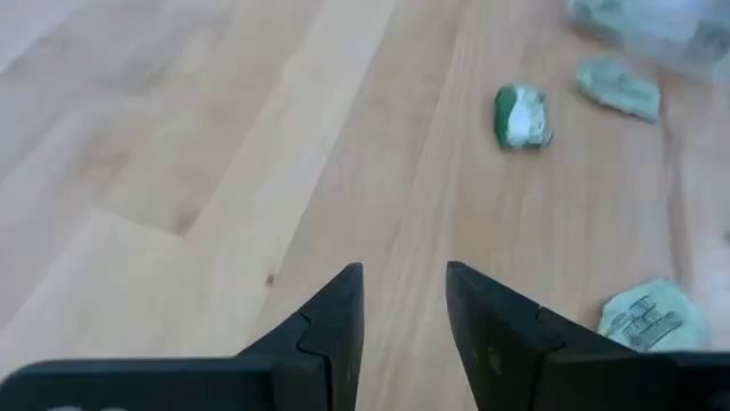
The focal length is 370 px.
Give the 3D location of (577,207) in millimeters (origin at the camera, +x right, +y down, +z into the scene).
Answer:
(112, -1, 196)

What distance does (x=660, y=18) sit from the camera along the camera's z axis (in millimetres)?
248

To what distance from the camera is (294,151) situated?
0.196 metres

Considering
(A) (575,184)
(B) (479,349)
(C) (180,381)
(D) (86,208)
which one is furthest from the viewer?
(A) (575,184)

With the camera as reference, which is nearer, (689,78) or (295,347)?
(295,347)

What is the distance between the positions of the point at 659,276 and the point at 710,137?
11.2cm

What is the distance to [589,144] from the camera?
0.216m

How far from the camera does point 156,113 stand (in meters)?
0.199

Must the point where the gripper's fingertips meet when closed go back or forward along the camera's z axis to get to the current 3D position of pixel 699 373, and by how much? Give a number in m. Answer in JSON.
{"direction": "back", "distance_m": 0.075}

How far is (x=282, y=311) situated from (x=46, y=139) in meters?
0.151

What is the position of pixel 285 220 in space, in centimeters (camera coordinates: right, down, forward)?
(-4.0, 0.6, 17.8)

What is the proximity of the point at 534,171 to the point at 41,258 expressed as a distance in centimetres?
24.3

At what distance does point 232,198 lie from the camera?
0.181m

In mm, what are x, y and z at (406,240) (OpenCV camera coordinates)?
(19, 15, 180)

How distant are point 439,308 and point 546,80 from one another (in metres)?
0.168

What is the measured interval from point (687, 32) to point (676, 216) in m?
0.139

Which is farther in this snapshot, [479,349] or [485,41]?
[485,41]

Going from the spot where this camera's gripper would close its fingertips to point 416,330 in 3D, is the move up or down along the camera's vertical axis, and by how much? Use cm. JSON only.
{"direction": "down", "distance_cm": 3.4}

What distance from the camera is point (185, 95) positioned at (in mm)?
206

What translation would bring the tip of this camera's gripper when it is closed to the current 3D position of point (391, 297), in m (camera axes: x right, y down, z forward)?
(0.001, 0.021, 0.057)

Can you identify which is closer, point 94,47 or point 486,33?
point 94,47

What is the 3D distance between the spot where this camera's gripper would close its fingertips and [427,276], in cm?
6.7

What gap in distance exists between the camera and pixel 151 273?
16.2cm

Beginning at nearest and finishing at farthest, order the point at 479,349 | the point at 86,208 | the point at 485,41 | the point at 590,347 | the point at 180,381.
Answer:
1. the point at 180,381
2. the point at 590,347
3. the point at 479,349
4. the point at 86,208
5. the point at 485,41

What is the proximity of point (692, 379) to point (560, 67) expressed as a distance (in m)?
0.255

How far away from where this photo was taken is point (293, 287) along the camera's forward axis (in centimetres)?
16.5

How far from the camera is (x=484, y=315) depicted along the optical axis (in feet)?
0.258
